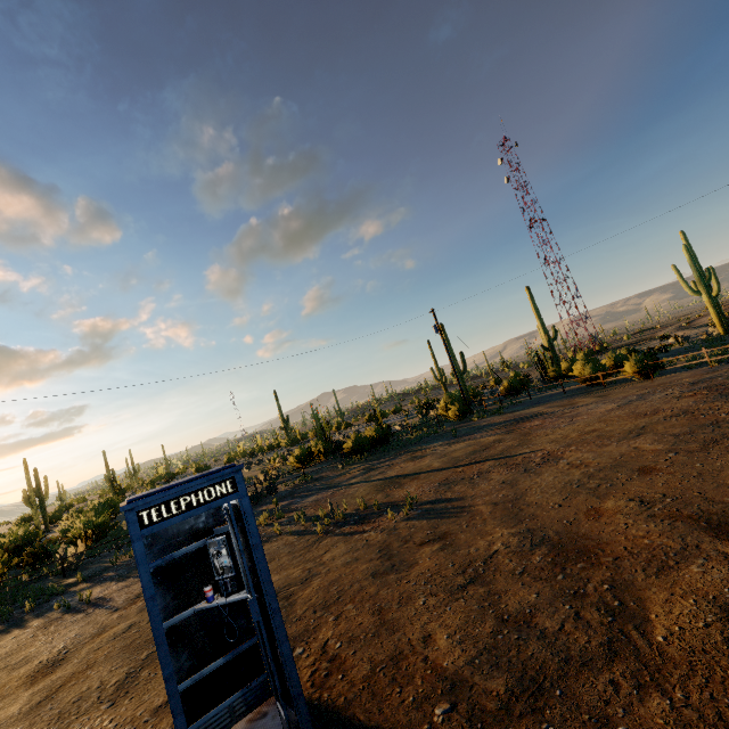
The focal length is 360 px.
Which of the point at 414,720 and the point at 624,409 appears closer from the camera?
the point at 414,720

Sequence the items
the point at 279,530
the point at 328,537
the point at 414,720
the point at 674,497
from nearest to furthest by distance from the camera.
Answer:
the point at 414,720
the point at 674,497
the point at 328,537
the point at 279,530

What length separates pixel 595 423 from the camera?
1234 cm

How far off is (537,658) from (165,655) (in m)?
3.40

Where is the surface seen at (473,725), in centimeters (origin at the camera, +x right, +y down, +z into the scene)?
(93, 309, 312)

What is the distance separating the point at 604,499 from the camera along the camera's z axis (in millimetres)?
6602

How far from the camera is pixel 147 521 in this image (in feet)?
10.1

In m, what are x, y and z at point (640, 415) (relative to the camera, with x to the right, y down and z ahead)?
(8.66, 1.59, 11.43)

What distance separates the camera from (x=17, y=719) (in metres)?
5.43

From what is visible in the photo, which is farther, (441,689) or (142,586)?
(441,689)

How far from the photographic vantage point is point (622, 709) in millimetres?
2881

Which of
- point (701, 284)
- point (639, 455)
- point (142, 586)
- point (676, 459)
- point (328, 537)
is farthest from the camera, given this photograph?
point (701, 284)

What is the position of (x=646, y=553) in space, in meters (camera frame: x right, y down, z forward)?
(3.61, 2.41, 4.67)

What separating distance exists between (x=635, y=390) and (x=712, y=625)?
17.0 m

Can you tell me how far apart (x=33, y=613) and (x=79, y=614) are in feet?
9.47

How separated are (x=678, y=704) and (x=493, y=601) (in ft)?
6.96

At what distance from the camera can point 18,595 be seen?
12.7 metres

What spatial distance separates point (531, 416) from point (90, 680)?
1838 centimetres

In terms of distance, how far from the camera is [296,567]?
8.02m

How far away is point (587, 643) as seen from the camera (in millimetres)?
3584

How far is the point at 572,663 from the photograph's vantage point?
3.42 meters

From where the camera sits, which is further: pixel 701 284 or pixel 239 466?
pixel 701 284

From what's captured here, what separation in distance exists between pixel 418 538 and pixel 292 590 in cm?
267
